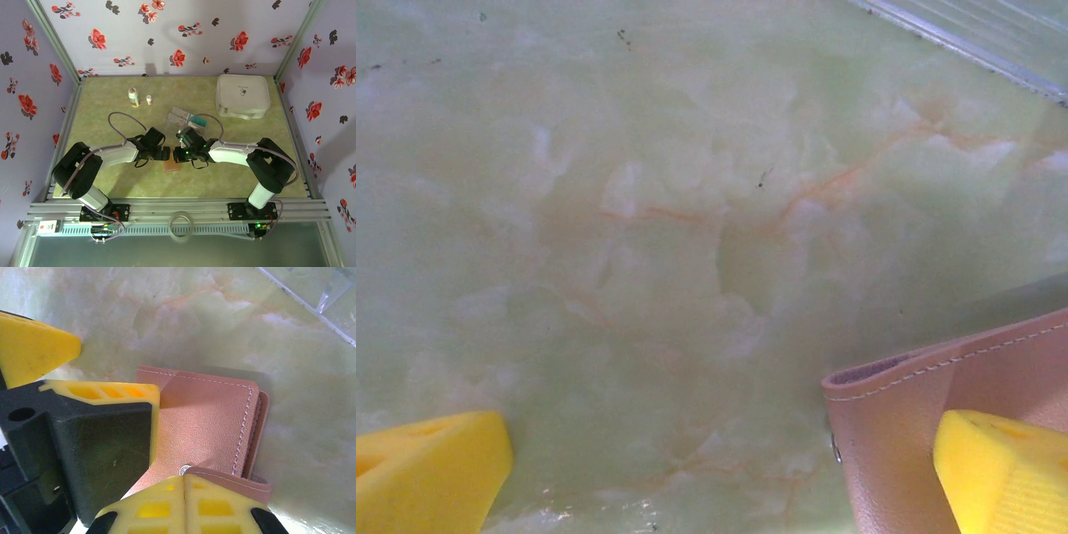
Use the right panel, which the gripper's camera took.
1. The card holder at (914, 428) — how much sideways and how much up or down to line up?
right 4.2 centimeters, down 0.3 centimeters
